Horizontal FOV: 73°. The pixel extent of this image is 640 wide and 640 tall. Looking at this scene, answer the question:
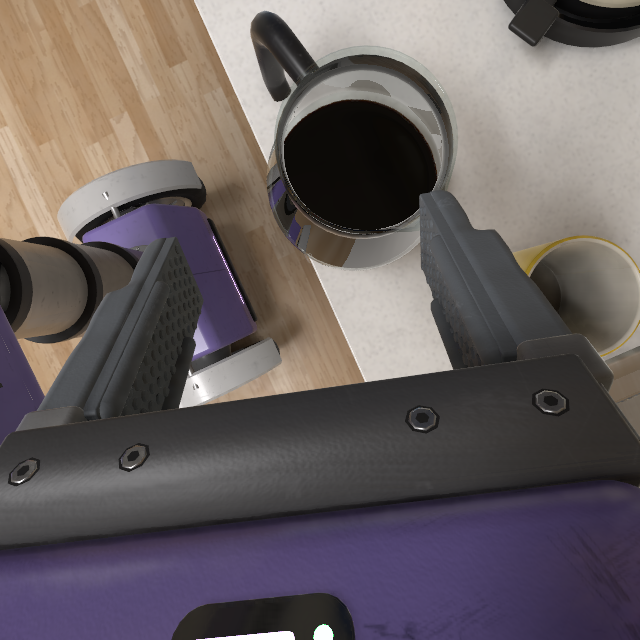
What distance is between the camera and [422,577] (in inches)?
1.80

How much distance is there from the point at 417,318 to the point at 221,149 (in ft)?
3.554

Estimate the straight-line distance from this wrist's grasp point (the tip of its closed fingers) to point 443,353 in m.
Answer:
0.254

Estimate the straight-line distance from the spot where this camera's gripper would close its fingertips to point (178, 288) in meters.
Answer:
0.044

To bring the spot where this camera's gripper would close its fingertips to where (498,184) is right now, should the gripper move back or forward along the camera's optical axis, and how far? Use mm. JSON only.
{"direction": "forward", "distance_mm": 213}

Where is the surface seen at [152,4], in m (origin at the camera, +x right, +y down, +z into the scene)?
(-0.481, -0.906, 1.239)

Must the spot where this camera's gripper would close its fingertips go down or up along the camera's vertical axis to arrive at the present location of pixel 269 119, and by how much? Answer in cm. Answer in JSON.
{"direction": "up", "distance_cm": 14.5}

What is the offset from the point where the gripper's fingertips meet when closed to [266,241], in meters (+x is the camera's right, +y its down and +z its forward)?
(-0.152, -0.207, 1.122)

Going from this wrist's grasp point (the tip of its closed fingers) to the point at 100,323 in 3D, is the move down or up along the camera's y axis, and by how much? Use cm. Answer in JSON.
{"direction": "down", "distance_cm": 2.5}

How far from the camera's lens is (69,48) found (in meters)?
1.249

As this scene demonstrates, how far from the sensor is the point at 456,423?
0.197ft

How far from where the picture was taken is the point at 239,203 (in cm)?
126.8

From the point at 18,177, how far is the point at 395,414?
1.569 m

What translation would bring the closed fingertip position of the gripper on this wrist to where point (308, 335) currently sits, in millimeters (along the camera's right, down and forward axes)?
(-28, 70, 1136)

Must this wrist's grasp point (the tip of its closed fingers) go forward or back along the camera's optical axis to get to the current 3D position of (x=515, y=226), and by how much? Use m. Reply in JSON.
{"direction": "forward", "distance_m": 0.215}

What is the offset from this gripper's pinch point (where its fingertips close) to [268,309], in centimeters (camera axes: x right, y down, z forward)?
(-14.7, -0.7, 113.3)

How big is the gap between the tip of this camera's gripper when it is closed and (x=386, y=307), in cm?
22.9

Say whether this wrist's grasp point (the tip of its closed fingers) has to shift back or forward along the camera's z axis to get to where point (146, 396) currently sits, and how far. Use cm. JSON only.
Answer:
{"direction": "back", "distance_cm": 4.3}

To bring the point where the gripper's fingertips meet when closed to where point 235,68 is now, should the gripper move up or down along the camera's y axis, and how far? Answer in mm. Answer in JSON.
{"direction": "up", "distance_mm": 187}

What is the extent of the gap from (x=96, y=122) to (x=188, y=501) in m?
1.487
